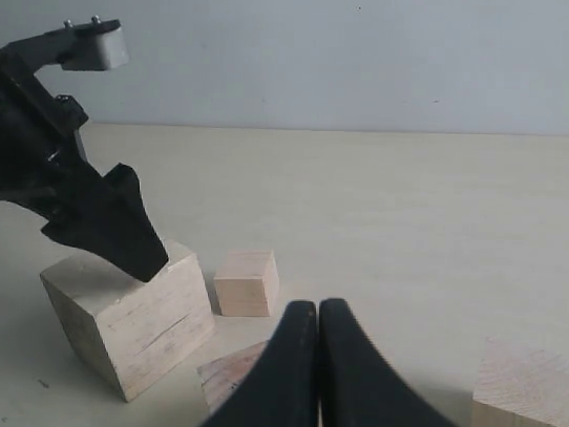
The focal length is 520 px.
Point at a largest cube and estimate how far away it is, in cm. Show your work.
Position in the image: (129, 327)
Opposite edges: (69, 342), (203, 281)
Span in pixels = sqrt((203 - 69)^2 + (342 - 281)^2) = 147 px
Real span: about 10.9 cm
Distance = focal length * real span / span in pixels = 520 * 10.9 / 147 = 38.6 cm
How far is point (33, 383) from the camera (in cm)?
37.9
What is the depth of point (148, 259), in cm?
33.2
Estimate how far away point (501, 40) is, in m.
0.615
